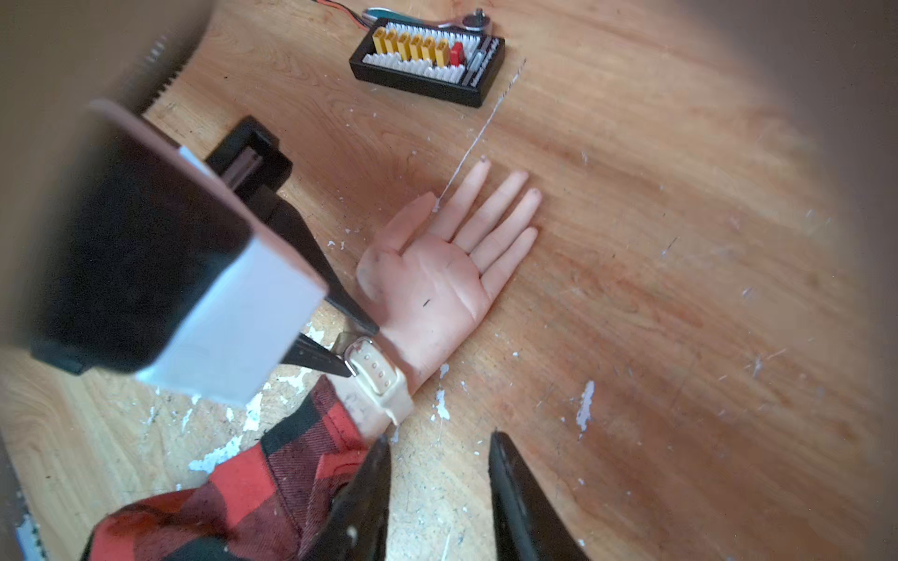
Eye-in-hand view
width check, the connector board located at (419, 59) vs 5.3 inches: is it wider
Answer in JSON.
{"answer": false}
So which is further, the connector board located at (419, 59) or the red sleeve located at (257, 513)? Answer in JSON.
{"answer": "connector board"}
Okay, and how long is the watch located at (381, 380)? Answer in inches. No need to be exact. Answer in JSON.
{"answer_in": 2}
